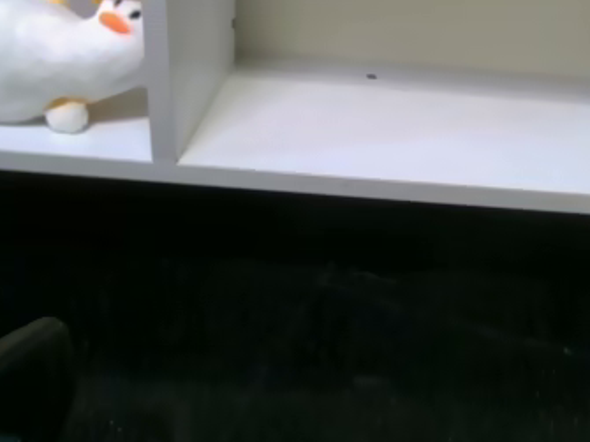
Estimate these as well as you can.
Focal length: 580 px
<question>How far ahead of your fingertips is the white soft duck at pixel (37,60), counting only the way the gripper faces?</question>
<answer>24.3 cm</answer>
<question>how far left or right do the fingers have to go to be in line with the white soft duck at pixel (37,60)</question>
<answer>20.7 cm to the left</answer>
